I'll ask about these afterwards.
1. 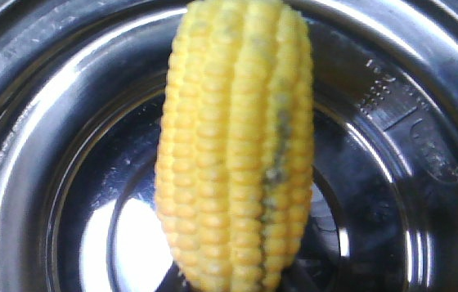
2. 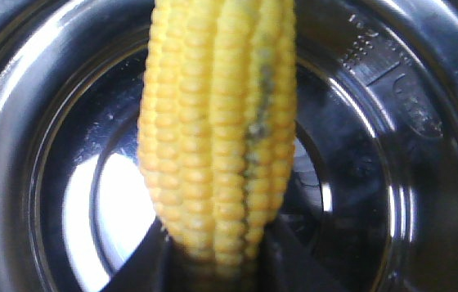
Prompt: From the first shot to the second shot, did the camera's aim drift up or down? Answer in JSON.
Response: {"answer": "down"}

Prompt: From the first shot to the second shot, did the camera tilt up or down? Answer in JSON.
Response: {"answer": "down"}

